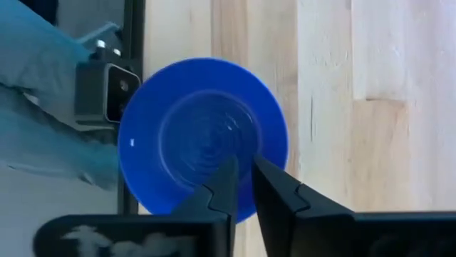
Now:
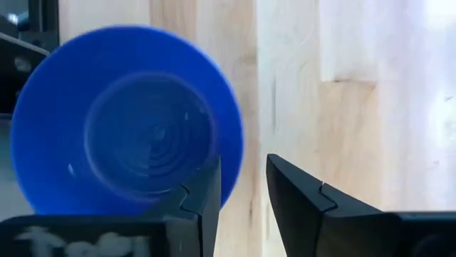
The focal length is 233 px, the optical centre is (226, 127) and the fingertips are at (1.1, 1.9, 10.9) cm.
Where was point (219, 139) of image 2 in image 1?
[265, 145]
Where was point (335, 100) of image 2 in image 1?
[367, 116]
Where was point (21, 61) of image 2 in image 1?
[123, 83]
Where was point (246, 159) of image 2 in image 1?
[289, 164]
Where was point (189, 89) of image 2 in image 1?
[242, 103]
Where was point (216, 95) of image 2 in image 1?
[266, 109]
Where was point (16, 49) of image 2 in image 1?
[121, 73]
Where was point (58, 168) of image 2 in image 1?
[143, 164]
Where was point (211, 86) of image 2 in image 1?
[262, 101]
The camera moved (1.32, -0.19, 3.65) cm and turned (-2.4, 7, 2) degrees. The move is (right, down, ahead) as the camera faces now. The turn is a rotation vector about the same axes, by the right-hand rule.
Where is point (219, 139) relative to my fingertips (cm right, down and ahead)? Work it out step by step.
Match in image 1: (265, 145)
Lens distortion: small
With the camera's turn undone = (265, 145) rotated by (2.4, -7, -2) degrees = (237, 134)
Parallax in x = 237 - 219 = 18 px
Pixels from centre = 237 - 226 = 11 px
Depth = (focal length · move right - pixels from centre · move ahead) / parallax = (233 · 1.32 - 11 · 3.65) / 18 = (307.56 - 40.15) / 18 = 267.41 / 18 = 14.9 cm
Right of the camera = (x - centre x) · depth / focal length = (219 - 226) · 14.9 / 233 = -0.4 cm
Down from the camera = (y - centre y) · depth / focal length = (139 - 127) · 14.9 / 233 = 0.8 cm
Offset = (right, down, depth) - fingertips = (-0.4, 0.8, 14.9) - (1.1, 1.9, 10.9) = (-1.5, -1.1, 4.0) cm
Would the fingertips close on that exact spot? no
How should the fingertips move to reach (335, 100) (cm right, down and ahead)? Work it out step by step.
Match in image 1: (367, 116)
Lens distortion: small
With the camera's turn undone = (367, 116) rotated by (2.4, -7, -2) degrees = (330, 103)
Parallax in x = 330 - 335 = -5 px, too small to triangulate
Depth by eye ≈ 16.8 cm
Right of the camera = (x - centre x) · depth / focal length = (335 - 226) · 16.8 / 233 = 7.9 cm
Down from the camera = (y - centre y) · depth / focal length = (100 - 127) · 16.8 / 233 = -1.9 cm
Offset = (right, down, depth) - fingertips = (7.9, -1.9, 16.8) - (1.1, 1.9, 10.9) = (6.8, -3.8, 5.9) cm
Would the fingertips close on that exact spot? no
